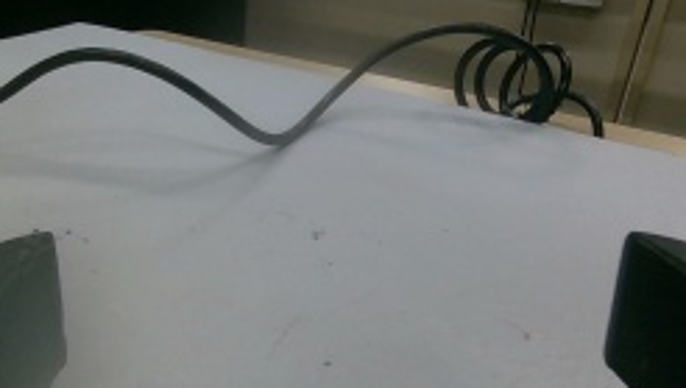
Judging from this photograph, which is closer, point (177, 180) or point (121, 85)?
point (177, 180)

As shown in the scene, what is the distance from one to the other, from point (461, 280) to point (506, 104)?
0.265 meters

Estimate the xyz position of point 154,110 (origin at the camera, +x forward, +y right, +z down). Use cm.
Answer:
(41.6, -13.3, -5.9)

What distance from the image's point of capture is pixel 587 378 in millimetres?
208

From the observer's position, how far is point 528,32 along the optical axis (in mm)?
1510

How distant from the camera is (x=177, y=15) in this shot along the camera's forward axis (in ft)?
4.180

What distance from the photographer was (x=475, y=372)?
20.5cm

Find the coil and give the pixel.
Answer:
(520, 71)

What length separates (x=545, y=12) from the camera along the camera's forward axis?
1477mm

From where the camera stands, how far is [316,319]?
22.4cm

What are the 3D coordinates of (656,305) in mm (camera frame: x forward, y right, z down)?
(88, 43, 16)

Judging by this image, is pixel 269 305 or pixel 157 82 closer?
pixel 269 305

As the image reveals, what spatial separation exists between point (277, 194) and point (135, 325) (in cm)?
11.8

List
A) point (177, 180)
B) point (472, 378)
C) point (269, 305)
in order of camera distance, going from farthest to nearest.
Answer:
point (177, 180), point (269, 305), point (472, 378)

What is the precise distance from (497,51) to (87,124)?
0.284 metres

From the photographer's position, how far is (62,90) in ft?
1.450

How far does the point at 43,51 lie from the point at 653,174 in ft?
1.633

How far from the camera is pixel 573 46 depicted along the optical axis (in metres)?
1.478
